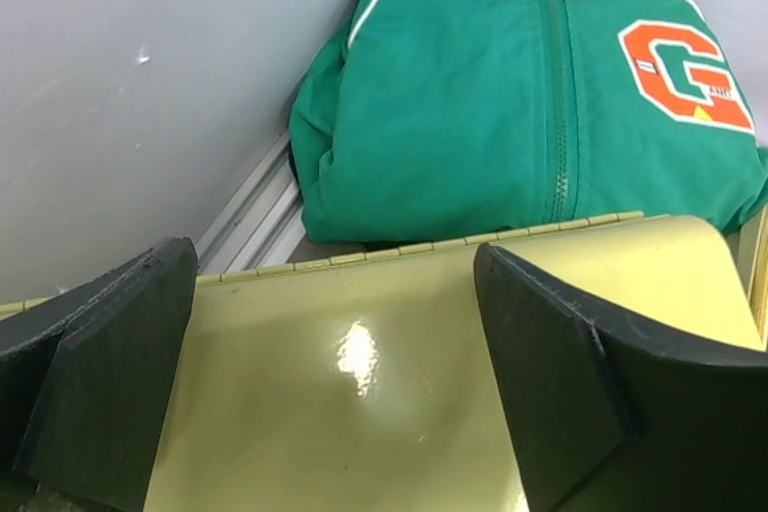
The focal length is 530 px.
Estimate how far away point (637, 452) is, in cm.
7.1
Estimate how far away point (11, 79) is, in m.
0.172
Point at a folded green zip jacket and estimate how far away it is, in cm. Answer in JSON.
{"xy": [490, 123], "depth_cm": 30.5}
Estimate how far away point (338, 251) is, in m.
0.360
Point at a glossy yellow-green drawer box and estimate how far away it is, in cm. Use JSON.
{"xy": [425, 392], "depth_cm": 14.4}
